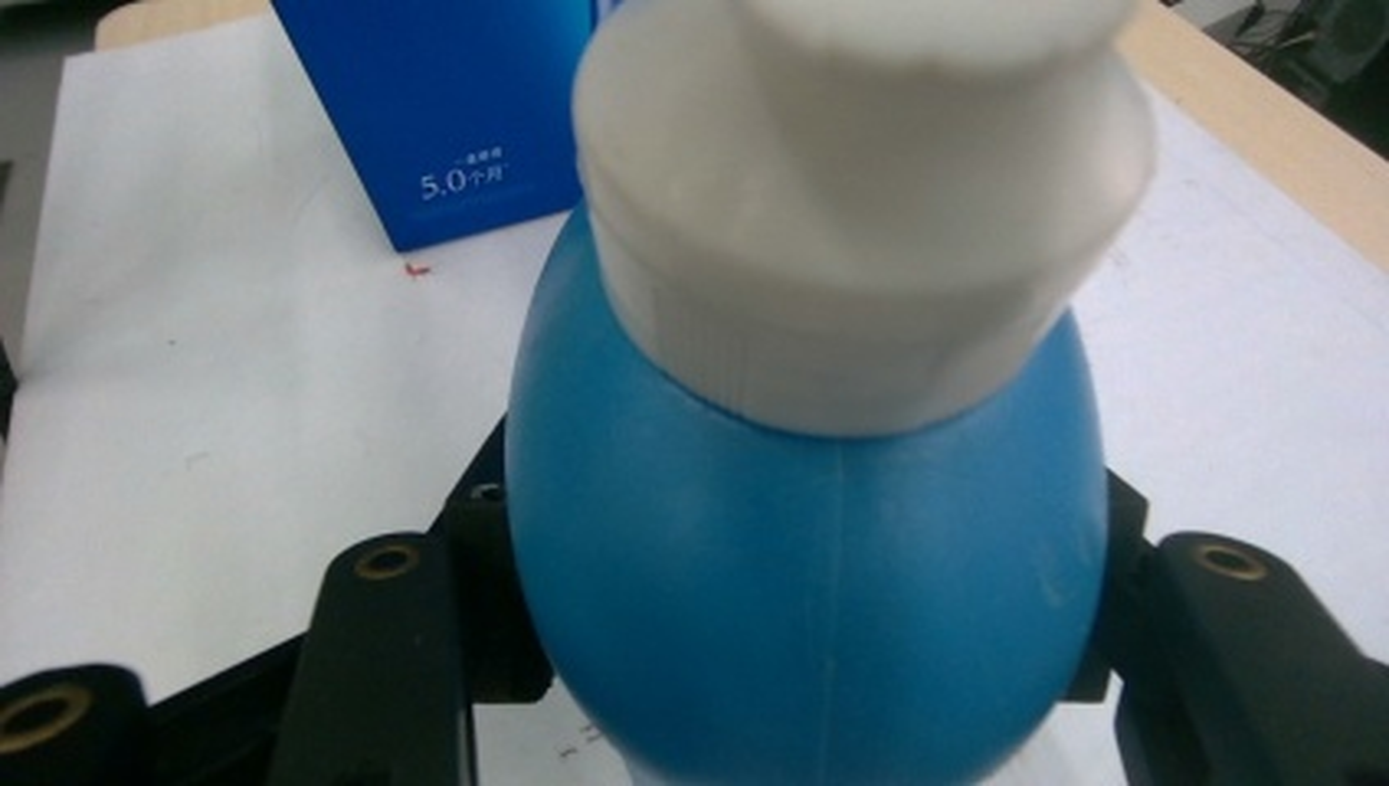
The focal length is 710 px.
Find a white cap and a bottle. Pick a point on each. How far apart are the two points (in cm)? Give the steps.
White cap: at (886, 201), depth ≈ 4.4 cm
Bottle: at (807, 463), depth ≈ 5.7 cm
Difference in the image plane ≈ 1.8 cm
Depth difference = 5.7 − 4.4 = 1.3 cm
Total distance = √(difference in the image plane² + depth difference²) = √(1.8² + 1.3²) = 2.2 cm
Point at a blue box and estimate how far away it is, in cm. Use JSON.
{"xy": [440, 73], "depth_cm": 23.5}
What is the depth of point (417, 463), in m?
0.237
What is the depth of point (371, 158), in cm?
25.0
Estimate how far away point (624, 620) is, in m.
0.062
